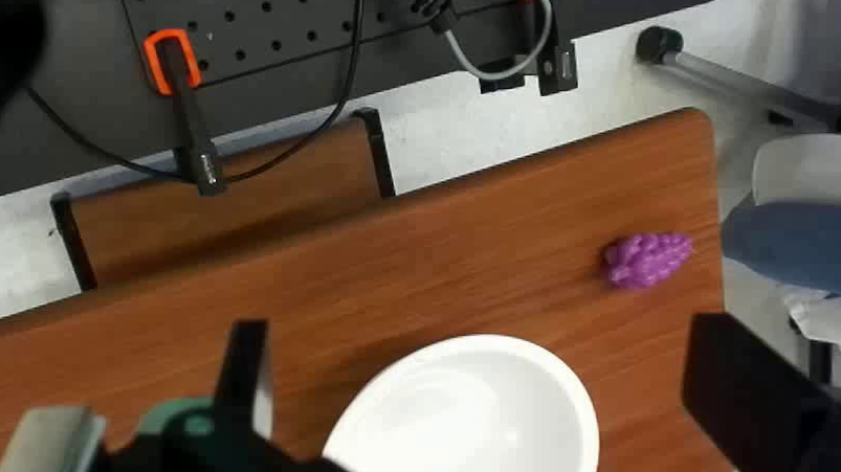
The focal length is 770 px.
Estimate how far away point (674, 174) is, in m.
0.592
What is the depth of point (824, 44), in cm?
160.8
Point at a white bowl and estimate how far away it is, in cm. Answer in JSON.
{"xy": [467, 431], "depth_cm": 59.5}
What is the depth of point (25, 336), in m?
0.498
